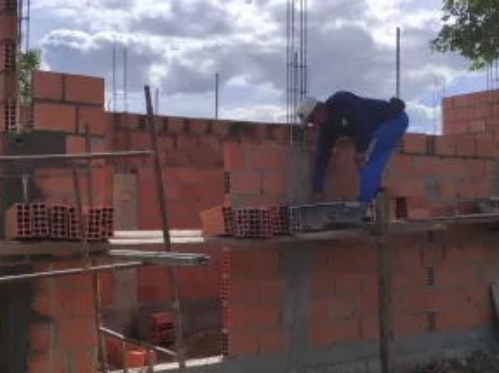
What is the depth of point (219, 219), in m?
5.055
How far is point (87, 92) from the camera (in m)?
4.852
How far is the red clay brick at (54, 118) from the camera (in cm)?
468.4
